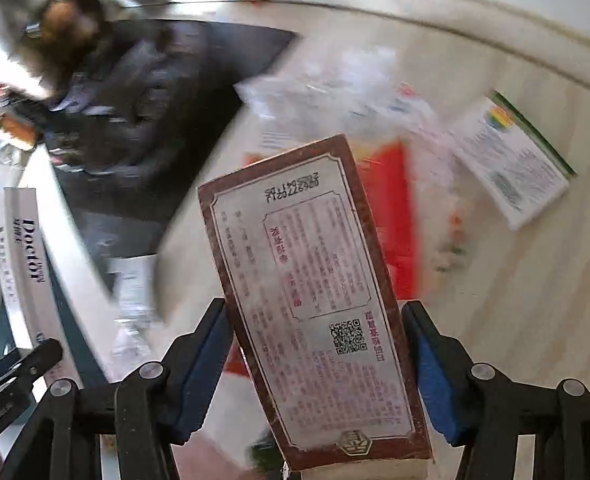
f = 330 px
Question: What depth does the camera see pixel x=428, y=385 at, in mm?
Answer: around 82 millimetres

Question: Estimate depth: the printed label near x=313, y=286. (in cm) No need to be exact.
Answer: around 10 centimetres

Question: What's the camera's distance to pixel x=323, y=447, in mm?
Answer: around 90 millimetres

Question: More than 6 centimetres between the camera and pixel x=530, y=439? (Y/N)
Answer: Y

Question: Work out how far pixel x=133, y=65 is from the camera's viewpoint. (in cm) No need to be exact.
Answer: around 38 centimetres

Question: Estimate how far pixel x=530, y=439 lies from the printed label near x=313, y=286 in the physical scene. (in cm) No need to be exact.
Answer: around 19 centimetres

